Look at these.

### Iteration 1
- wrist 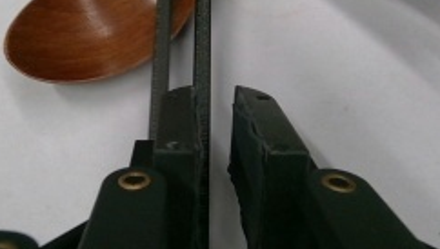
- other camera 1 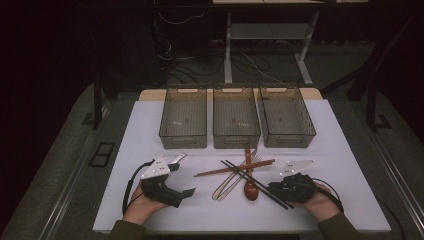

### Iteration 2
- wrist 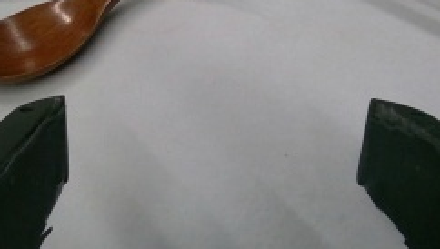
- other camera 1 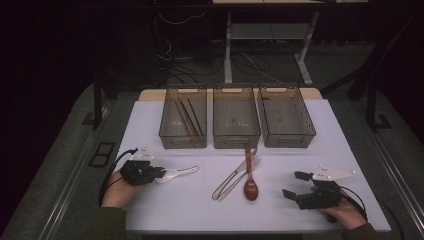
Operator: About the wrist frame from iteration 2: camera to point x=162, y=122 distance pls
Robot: I'd say 148 millimeters.
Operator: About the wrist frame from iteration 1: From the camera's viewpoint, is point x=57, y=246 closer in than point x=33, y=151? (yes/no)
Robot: yes
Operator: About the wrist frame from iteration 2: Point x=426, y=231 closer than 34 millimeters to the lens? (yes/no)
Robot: no
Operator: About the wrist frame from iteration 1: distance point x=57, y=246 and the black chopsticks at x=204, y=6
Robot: Just about 74 millimeters.
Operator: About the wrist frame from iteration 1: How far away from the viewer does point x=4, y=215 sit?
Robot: About 113 millimeters from the camera.
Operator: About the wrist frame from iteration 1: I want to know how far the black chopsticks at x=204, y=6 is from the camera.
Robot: Approximately 110 millimeters.
